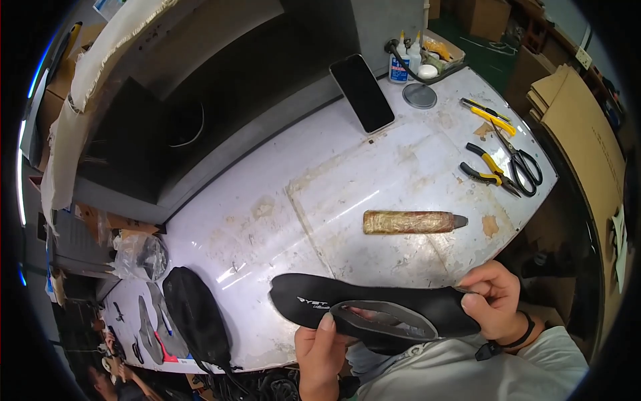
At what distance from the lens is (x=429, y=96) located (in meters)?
0.394

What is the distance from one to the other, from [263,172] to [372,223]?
0.845ft

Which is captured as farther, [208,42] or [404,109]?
[208,42]

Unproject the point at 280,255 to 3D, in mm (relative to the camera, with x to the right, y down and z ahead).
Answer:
(-89, 114, 377)

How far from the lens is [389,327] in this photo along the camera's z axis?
0.222 meters

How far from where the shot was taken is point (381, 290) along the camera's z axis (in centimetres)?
21.4

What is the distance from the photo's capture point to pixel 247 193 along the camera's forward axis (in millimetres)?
434

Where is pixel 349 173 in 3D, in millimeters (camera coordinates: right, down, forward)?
(43, -43, 392)

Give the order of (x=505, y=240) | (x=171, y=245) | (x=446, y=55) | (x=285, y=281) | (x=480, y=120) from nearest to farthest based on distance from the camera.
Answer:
(x=285, y=281) → (x=505, y=240) → (x=480, y=120) → (x=446, y=55) → (x=171, y=245)

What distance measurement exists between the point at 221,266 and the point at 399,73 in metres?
0.601

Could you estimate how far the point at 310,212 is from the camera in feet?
1.273

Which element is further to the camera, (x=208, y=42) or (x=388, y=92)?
(x=208, y=42)

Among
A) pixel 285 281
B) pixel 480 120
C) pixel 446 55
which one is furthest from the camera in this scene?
pixel 446 55

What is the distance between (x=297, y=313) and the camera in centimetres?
21.7

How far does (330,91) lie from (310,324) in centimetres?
42.4

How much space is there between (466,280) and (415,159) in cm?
26.3

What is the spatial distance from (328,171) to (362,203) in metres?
0.095

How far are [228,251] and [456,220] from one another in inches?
18.13

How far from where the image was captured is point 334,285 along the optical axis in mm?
213

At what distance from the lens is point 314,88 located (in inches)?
14.78

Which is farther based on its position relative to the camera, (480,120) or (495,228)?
(480,120)

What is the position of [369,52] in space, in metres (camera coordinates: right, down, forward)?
(0.086, -0.290, 0.338)

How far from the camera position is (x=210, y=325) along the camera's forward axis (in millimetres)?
318
